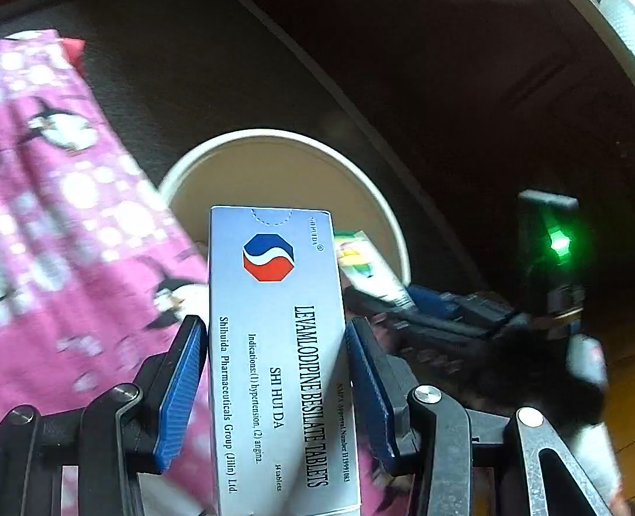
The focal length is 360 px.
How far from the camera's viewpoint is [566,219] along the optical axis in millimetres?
141

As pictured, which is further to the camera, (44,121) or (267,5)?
(267,5)

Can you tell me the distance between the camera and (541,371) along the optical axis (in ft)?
0.460

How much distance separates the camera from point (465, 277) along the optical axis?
1101 millimetres

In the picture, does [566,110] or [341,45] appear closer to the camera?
[566,110]

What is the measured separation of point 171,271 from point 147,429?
12.9cm

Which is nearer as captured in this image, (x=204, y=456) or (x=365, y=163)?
(x=204, y=456)

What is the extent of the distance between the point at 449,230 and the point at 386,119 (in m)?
0.391

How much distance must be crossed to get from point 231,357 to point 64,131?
0.183 metres

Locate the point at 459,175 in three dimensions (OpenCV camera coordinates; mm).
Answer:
(405, -225, 948)

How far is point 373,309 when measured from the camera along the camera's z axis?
220 millimetres

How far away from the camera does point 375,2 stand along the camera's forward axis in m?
0.796

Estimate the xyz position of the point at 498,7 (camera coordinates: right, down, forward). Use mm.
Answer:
(438, -557, 604)

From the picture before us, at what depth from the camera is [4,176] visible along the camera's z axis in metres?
0.148

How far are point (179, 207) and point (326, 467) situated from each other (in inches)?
12.04

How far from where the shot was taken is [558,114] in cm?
66.0

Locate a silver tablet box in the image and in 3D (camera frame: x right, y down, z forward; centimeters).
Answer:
[280,361], at (-1.1, 3.1, 10.6)

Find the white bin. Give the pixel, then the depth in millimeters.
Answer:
[374,192], 398 millimeters

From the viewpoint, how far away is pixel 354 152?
105.5 cm
